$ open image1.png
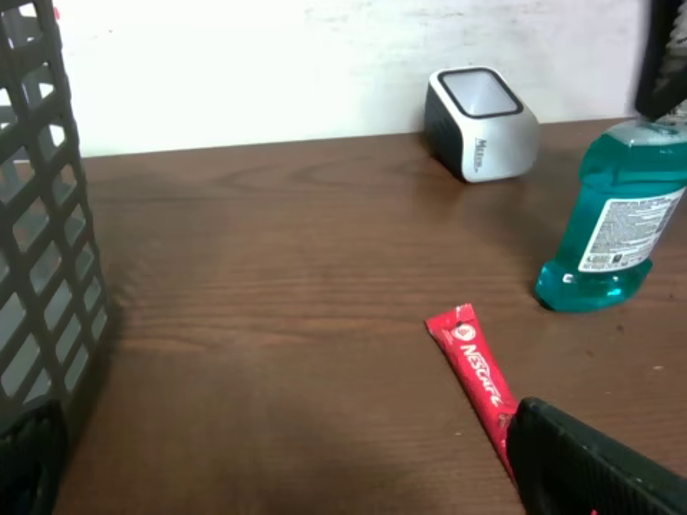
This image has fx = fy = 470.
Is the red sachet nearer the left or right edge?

right

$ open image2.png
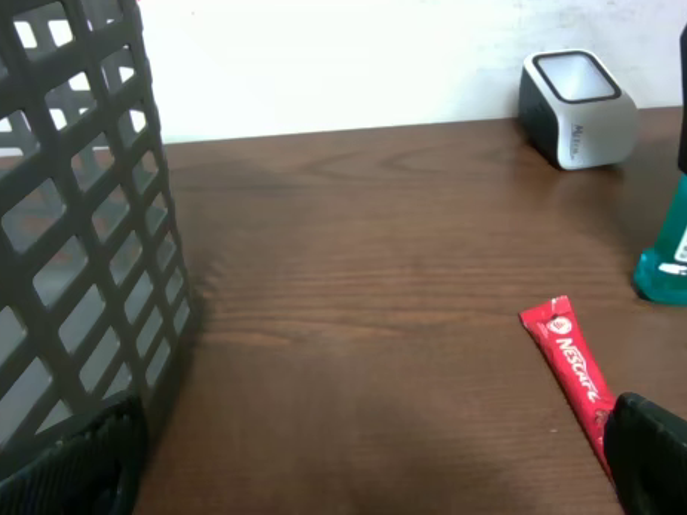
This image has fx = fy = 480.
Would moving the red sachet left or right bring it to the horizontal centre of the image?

left

